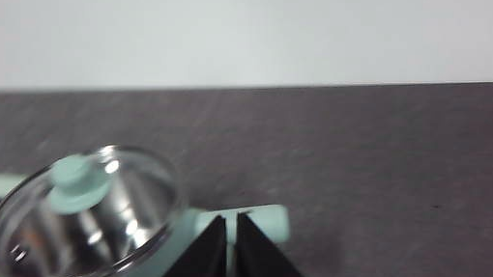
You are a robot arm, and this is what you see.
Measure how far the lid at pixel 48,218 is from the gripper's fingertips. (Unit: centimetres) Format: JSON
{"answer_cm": 32}

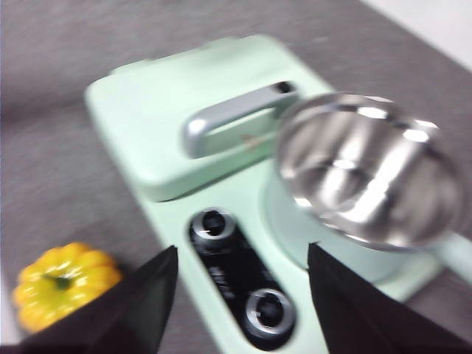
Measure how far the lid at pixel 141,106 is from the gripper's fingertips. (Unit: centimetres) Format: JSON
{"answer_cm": 28}

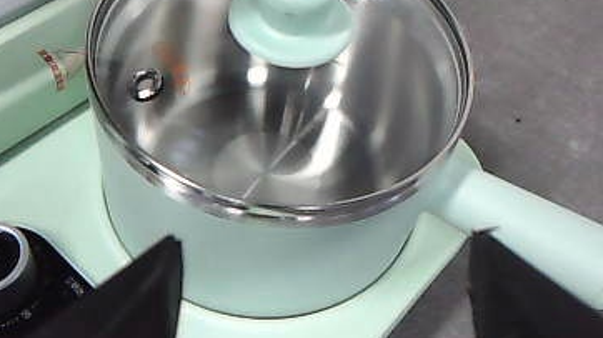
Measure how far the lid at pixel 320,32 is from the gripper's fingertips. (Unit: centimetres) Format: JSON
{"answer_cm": 17}

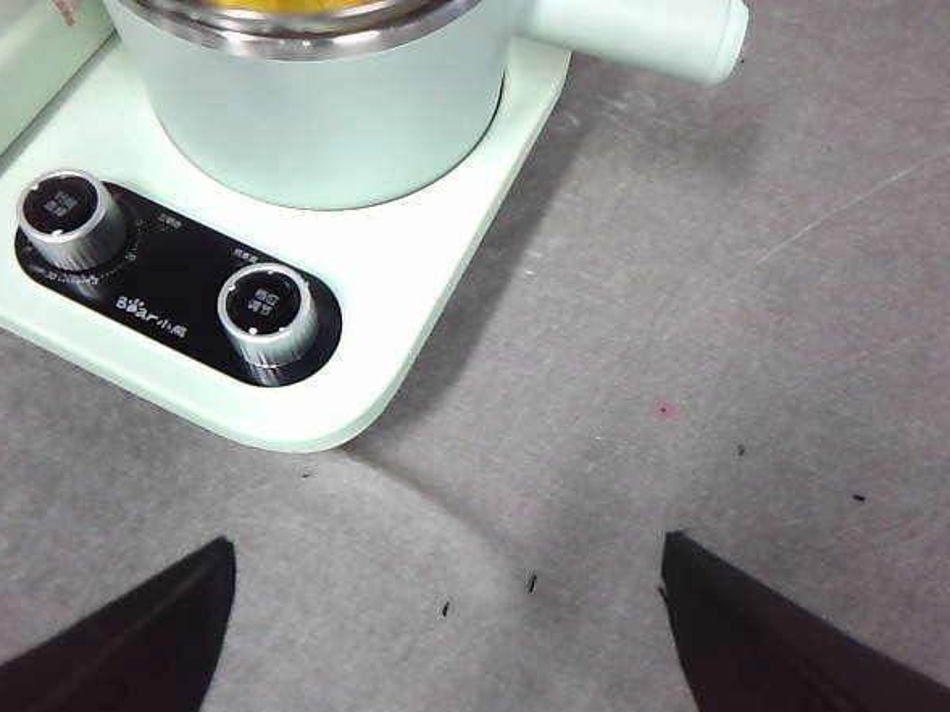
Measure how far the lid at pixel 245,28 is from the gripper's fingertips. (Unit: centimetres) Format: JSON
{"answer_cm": 18}

